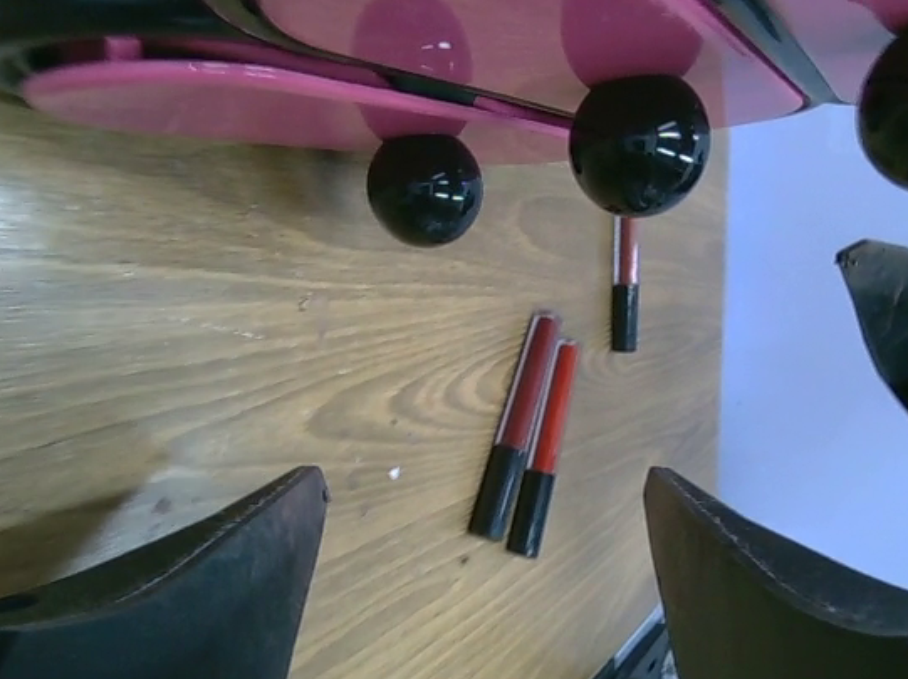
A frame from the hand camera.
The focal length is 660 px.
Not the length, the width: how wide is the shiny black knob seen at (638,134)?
~2.9 centimetres

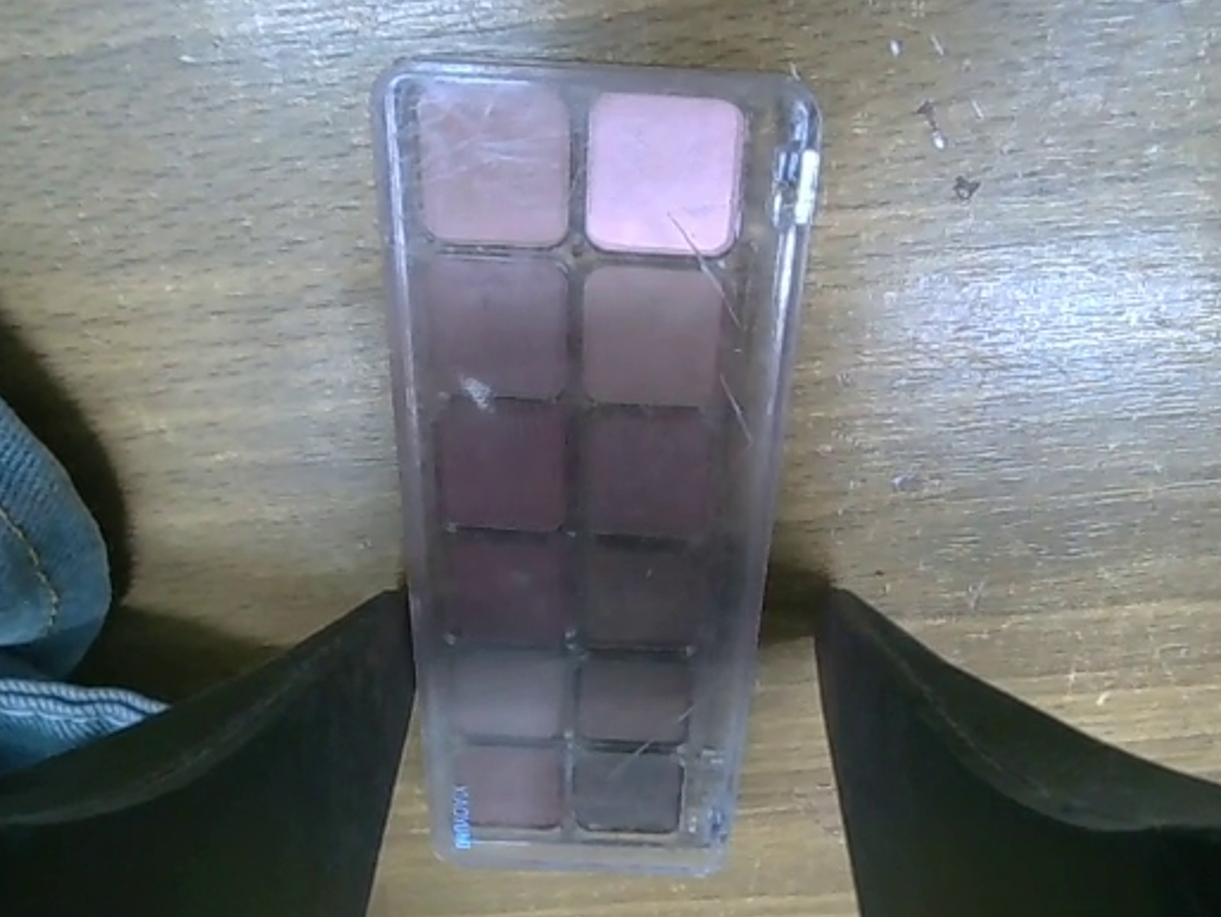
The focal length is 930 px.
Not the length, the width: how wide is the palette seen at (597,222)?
~5.5 centimetres

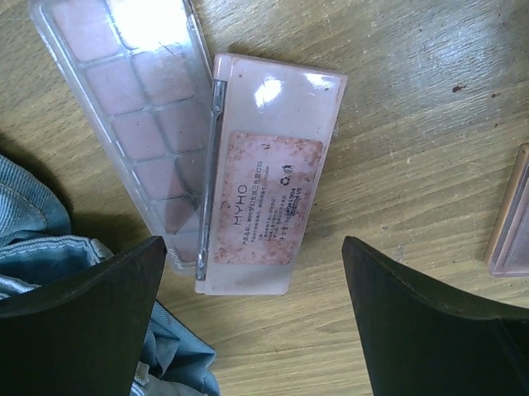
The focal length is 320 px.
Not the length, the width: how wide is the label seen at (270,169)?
~3.6 centimetres

